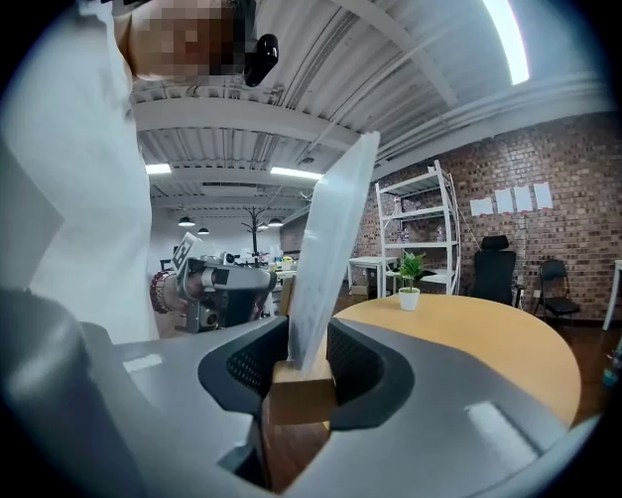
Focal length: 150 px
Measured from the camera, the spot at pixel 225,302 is 0.7 feet away.
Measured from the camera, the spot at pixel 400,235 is 6.7 feet away.
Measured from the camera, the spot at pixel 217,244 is 17.5 feet away.
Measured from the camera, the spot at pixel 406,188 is 6.5 feet away.
